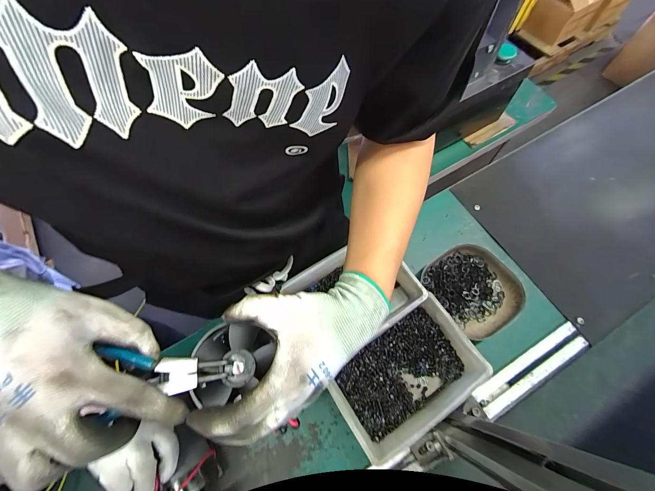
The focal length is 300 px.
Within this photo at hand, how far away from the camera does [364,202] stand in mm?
319

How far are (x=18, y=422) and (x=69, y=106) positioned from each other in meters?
0.182

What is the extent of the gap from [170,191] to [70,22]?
0.100 metres

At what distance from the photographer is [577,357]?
1.436 feet

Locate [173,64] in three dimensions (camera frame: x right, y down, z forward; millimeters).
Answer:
(-78, -91, 150)

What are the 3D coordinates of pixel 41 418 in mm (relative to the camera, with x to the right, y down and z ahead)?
(-171, 104, 178)

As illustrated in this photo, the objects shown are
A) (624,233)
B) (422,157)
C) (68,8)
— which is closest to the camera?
(68,8)

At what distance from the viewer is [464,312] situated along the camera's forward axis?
1.566 ft

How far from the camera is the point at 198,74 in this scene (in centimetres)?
15.6

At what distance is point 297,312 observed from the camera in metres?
0.256

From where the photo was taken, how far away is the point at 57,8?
0.403ft

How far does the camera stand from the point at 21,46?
127mm

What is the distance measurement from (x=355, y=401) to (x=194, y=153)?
389mm

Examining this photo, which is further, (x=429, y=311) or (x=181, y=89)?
(x=429, y=311)

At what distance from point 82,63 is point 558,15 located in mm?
2354

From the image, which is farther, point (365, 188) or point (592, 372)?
point (592, 372)

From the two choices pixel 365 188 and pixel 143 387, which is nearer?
pixel 143 387

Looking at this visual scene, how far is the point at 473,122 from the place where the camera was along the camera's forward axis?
0.623 metres

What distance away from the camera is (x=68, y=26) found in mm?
129

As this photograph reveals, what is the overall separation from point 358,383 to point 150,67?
43.0 cm

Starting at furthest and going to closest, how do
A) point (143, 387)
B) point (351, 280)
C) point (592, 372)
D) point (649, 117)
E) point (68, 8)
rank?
point (649, 117) → point (592, 372) → point (351, 280) → point (143, 387) → point (68, 8)

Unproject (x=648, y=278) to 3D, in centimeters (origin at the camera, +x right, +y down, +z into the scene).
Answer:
(53.5, 5.6, 49.7)

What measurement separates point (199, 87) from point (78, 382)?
0.638 feet
